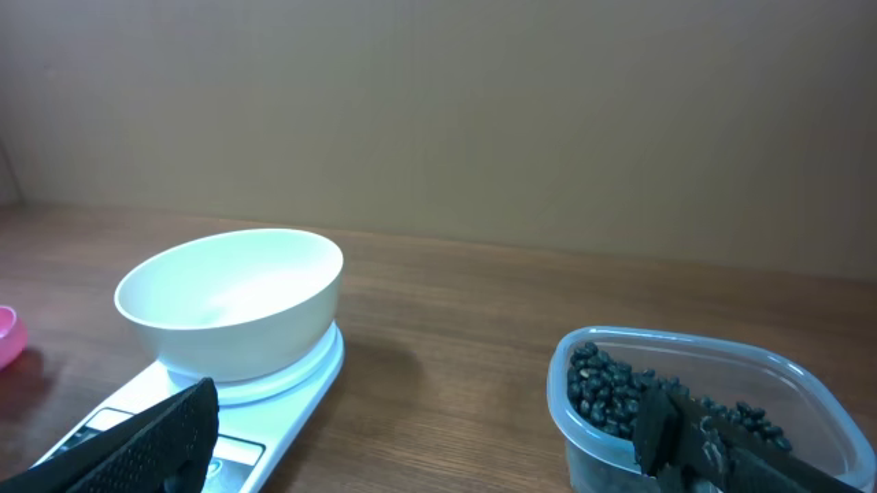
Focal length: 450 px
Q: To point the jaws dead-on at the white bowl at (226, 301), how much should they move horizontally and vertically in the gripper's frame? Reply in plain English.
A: The alignment correction needed for the white bowl at (226, 301) in the gripper frame is 7.5 inches left and 5.6 inches down.
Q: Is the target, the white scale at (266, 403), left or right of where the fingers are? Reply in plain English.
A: With respect to the fingers, the white scale is located on the left.
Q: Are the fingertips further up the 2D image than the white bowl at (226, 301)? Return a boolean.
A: False.
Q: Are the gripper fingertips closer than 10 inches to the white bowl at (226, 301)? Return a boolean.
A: False
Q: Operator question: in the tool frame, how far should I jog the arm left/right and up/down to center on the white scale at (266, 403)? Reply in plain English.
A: The sideways and vertical offset from the gripper's axis to the white scale at (266, 403) is 4.9 inches left and 6.6 inches down.
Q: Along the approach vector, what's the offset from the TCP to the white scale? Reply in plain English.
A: The axial distance from the jaws to the white scale is 6.8 inches.
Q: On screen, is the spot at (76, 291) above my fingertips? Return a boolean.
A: True.
